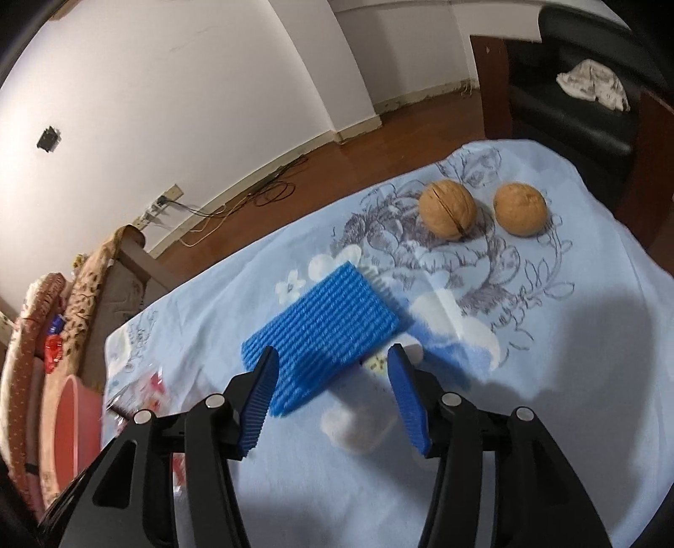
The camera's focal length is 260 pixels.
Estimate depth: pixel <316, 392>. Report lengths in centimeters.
approximately 13.2 cm
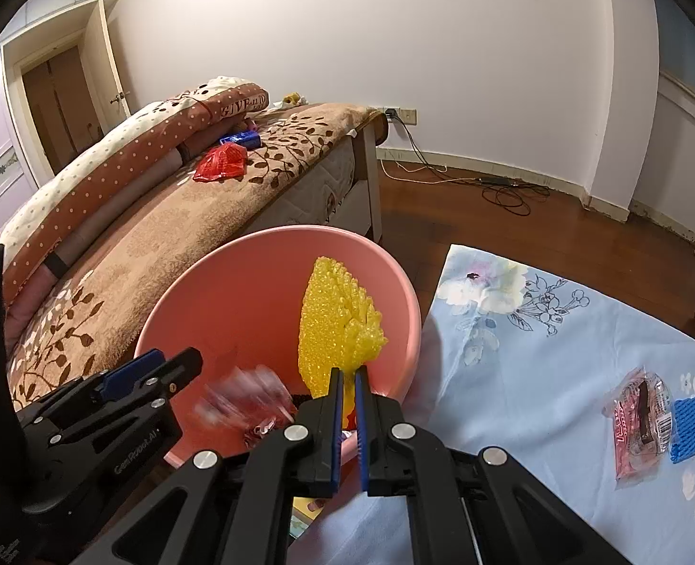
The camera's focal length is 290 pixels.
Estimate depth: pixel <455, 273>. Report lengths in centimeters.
approximately 24.8 cm
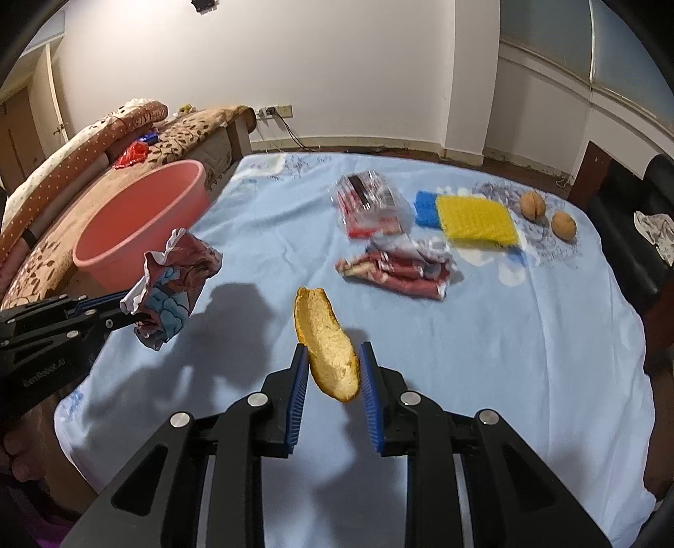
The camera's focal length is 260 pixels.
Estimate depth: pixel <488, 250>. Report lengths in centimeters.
approximately 21.8 cm
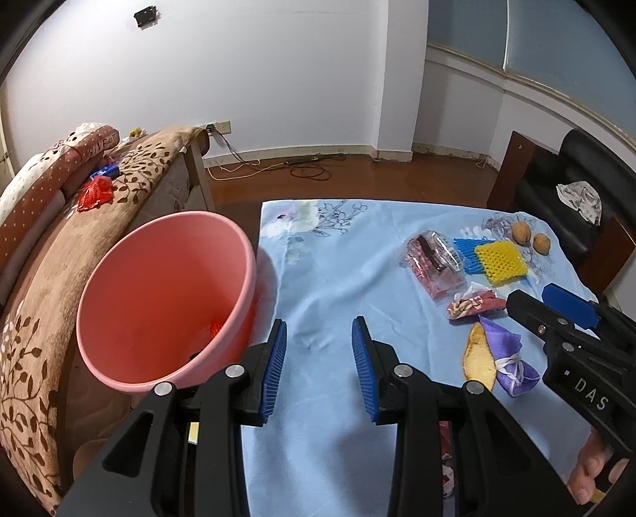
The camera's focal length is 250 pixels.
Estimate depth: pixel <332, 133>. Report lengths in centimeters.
approximately 153.9 cm
